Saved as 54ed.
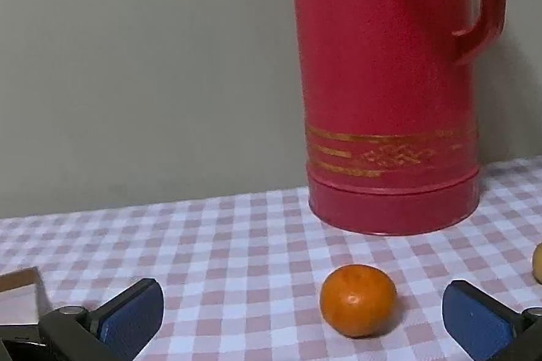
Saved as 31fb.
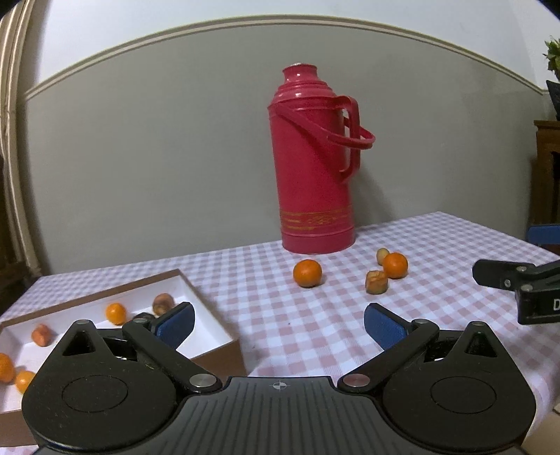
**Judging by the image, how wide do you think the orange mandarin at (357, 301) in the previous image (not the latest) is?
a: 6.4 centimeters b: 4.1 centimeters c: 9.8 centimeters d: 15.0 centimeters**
b

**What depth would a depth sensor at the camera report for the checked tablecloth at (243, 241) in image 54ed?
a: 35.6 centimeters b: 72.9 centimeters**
a

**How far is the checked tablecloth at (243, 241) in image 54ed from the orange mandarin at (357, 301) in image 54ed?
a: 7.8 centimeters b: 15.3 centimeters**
b

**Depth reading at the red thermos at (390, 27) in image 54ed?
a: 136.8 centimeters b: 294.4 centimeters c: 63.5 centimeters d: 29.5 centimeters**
d

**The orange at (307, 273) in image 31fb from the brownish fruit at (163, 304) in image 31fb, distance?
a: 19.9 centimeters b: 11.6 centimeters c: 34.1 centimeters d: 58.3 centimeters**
a

